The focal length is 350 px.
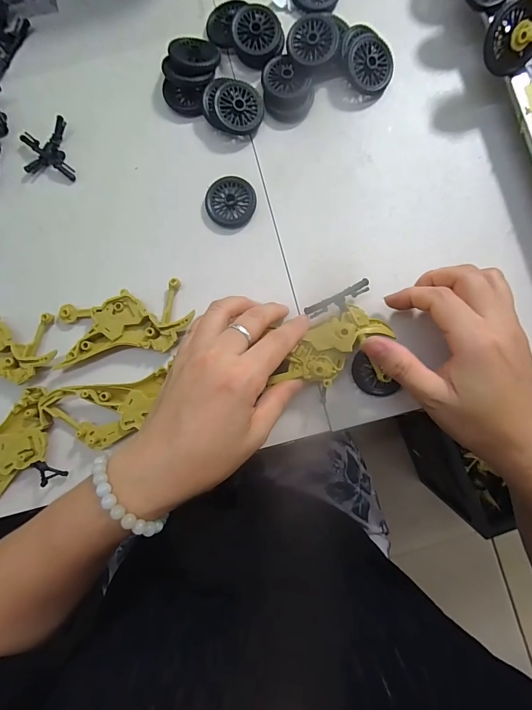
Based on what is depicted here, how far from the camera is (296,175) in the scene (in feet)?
0.872

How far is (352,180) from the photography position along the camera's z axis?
0.865 ft

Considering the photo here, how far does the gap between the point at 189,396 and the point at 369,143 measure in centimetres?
23.4

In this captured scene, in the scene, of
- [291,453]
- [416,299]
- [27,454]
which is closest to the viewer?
[416,299]

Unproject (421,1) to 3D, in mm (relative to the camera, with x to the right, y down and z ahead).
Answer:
(121, -276, 269)

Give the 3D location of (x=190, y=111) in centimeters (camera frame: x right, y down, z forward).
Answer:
(-5.9, -18.9, 26.8)

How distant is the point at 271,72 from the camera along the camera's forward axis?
259 millimetres

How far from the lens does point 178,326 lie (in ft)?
0.811

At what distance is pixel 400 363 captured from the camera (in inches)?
8.16

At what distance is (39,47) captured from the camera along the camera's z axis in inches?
10.84

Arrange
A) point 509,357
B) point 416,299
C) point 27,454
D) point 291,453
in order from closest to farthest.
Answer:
1. point 509,357
2. point 416,299
3. point 27,454
4. point 291,453

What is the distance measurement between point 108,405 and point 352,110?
28.8 cm

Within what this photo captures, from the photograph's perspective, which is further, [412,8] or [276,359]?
[412,8]

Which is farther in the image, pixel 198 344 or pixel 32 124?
pixel 32 124

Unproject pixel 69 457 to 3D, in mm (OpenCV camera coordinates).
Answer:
(-148, 77, 259)

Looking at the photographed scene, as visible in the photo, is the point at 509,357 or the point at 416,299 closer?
the point at 509,357

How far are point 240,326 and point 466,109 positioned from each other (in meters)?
0.248

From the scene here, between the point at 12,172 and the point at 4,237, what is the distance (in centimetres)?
5.1

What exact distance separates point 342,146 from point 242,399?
21.2 cm

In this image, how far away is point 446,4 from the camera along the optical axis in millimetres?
269

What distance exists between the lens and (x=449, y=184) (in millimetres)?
263

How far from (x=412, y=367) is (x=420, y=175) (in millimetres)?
159

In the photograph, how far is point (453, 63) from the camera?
0.880 ft
